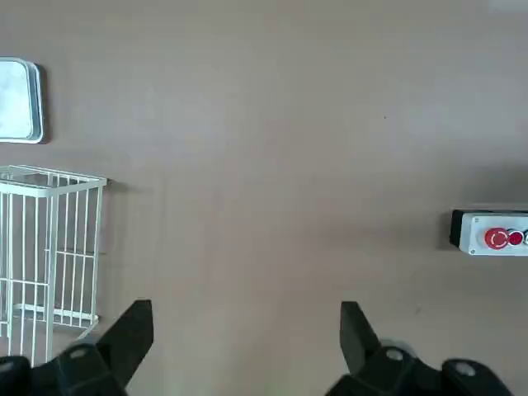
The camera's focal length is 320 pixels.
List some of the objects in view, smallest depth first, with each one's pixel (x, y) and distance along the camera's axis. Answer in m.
white wire rack: [50, 223], 0.532 m
emergency stop button box: [475, 233], 0.555 m
metal tray: [21, 118], 0.592 m

